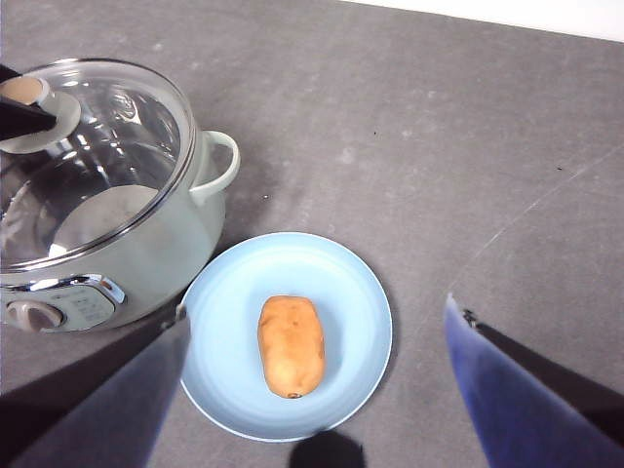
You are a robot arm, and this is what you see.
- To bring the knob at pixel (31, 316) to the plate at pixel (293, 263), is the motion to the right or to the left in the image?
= right
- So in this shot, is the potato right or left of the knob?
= right
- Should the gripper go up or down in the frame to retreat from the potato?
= up
